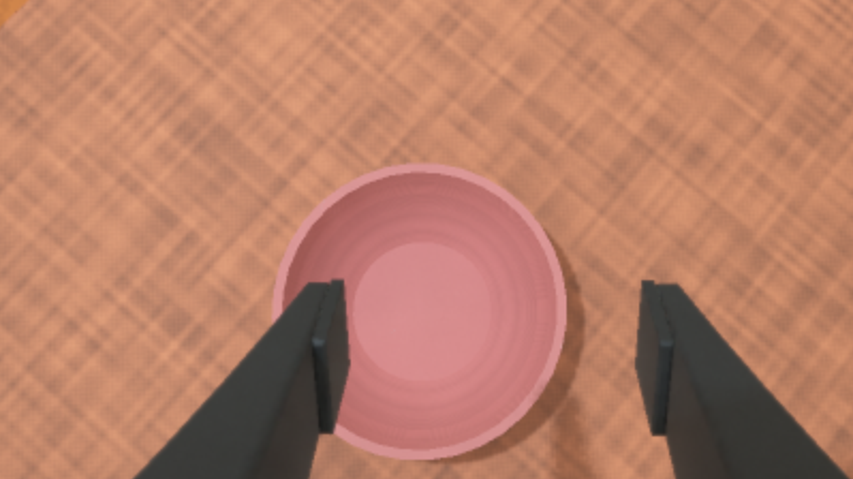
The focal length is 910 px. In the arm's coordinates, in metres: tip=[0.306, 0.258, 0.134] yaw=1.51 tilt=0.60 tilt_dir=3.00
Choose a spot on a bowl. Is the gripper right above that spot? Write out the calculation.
Bowl: at (432, 306)
Going straight down, the gripper lands at: (462, 336)
Error right in the image: about -0.011 m
Error up in the image: about 0.009 m
Image right, in the arm's axes = (cos(yaw), sin(yaw)) = (cos(1.51), sin(1.51)) = (0.061, 0.998)
Image up, in the arm's axes = (-sin(yaw), cos(yaw)) = (-0.998, 0.061)
Move = error right * image right + error up * image up = -0.011 * (0.061, 0.998) + 0.009 * (-0.998, 0.061) = (-0.010, -0.010) m
Goal = tip + move = (0.306, 0.258) + (-0.010, -0.010) = (0.296, 0.248) m
Distance to move = sqrt((-0.010)^2 + (-0.010)^2) = 0.014 m
Lined up (within 0.02 m)? 0.014 < 0.02, so yes
